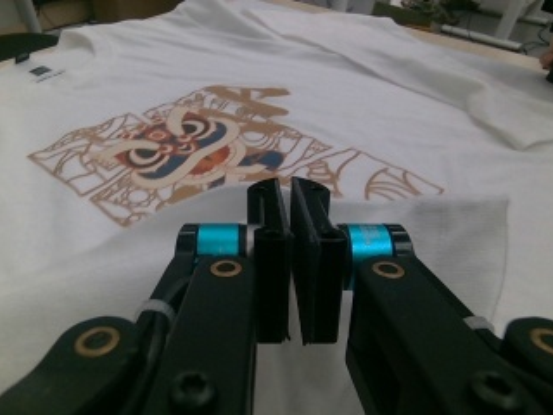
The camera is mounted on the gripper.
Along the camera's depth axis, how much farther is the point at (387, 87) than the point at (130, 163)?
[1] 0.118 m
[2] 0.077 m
1
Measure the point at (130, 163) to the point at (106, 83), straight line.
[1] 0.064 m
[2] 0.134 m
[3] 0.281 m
2
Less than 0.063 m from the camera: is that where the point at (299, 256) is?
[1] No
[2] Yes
1
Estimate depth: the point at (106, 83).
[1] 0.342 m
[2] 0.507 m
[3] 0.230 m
1
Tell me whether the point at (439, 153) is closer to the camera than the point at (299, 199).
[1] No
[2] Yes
1
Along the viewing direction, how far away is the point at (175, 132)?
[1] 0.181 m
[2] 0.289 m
2
